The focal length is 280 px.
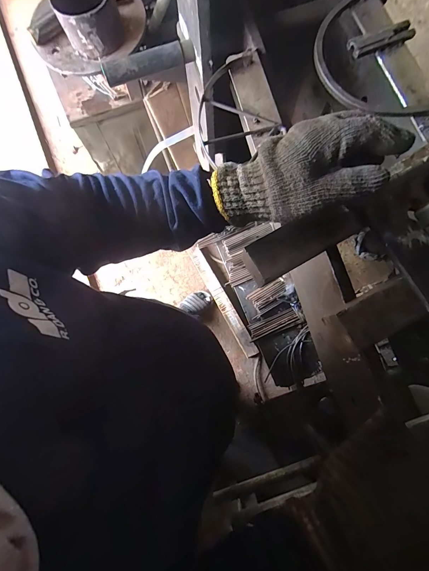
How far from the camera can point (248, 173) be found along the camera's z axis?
27.9 cm

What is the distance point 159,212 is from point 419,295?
298mm

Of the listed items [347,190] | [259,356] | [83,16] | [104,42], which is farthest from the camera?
[259,356]

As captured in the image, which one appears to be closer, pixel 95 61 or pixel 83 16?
pixel 83 16

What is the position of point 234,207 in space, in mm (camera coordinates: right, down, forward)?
(20, -78, 286)

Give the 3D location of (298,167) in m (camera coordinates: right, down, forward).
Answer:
(0.074, -0.104, 0.251)

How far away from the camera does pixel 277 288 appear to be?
0.931m

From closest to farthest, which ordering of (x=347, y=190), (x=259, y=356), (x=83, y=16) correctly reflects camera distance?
(x=347, y=190)
(x=83, y=16)
(x=259, y=356)

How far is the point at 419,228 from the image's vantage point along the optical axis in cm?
32.2

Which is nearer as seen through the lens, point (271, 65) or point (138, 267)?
point (271, 65)

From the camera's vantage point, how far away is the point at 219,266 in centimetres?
137.4

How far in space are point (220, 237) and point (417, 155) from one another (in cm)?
63.6

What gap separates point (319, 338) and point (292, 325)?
0.422 metres

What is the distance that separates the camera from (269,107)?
1.359ft

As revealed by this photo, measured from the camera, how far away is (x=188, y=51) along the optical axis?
48.2 cm

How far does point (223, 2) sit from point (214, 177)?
1.103 ft

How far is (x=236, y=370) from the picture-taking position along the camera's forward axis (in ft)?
4.245

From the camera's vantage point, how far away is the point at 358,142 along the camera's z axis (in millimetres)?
242

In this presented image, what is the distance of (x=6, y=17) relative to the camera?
5.453 ft

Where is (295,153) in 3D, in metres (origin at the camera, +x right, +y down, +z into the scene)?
(0.072, -0.118, 0.253)

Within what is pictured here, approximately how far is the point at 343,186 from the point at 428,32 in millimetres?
2170

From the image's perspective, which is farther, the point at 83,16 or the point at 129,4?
the point at 129,4
